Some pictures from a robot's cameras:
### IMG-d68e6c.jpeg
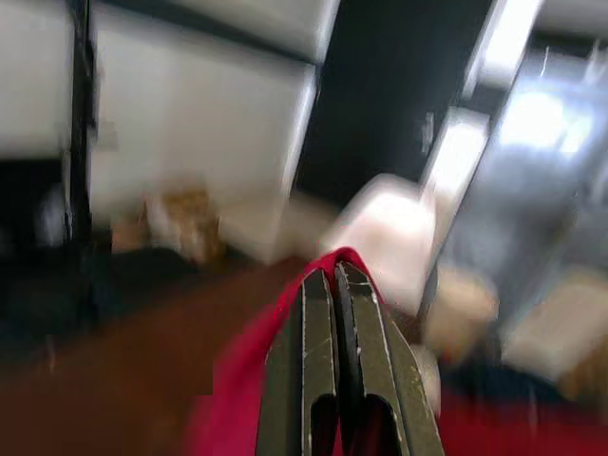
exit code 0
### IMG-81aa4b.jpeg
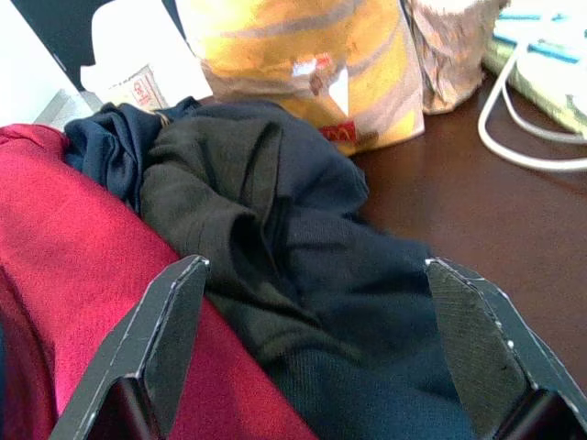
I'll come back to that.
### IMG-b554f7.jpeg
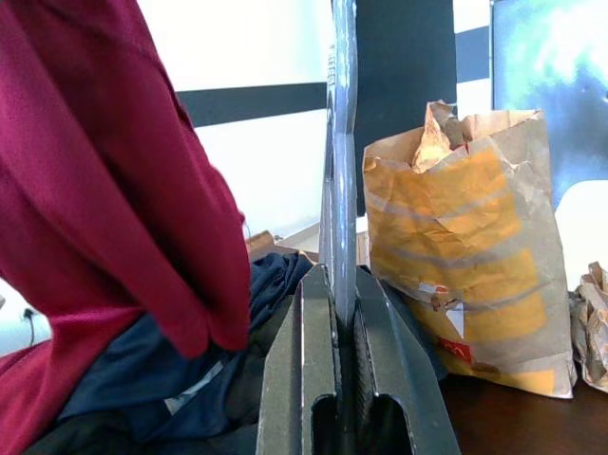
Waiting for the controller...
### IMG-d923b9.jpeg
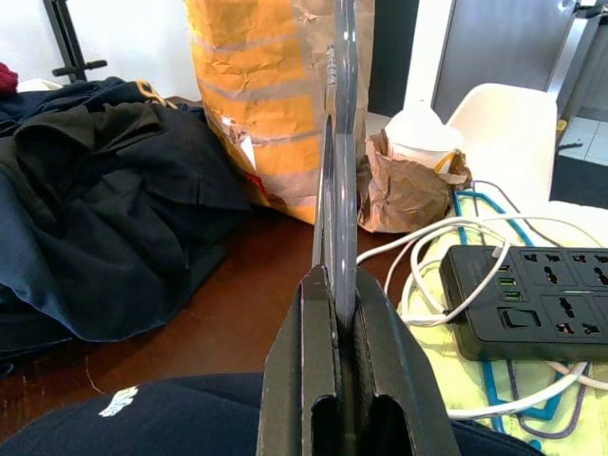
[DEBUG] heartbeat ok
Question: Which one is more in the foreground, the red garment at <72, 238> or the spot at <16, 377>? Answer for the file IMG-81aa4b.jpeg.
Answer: the spot at <16, 377>

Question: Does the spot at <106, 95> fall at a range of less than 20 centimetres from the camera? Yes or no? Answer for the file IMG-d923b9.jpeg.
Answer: no

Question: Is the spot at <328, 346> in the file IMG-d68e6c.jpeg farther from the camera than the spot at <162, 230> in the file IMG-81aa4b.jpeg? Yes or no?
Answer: no

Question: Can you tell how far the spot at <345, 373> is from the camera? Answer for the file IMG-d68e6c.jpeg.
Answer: 7.2 centimetres

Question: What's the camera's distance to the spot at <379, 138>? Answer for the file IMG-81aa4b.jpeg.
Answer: 38.9 centimetres

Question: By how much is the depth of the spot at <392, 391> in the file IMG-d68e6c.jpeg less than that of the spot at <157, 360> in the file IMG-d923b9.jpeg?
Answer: 26.0 centimetres

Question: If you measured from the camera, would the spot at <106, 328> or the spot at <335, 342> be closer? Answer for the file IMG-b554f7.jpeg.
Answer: the spot at <335, 342>

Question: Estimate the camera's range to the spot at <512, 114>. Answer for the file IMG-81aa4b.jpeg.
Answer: 39.2 centimetres

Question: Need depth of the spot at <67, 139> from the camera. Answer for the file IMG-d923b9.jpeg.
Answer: 34.4 centimetres

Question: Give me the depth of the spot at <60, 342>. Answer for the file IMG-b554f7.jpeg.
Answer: 23.5 centimetres

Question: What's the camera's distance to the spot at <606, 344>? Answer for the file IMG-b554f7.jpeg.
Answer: 38.5 centimetres

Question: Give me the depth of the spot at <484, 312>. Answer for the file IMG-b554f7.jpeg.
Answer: 35.7 centimetres

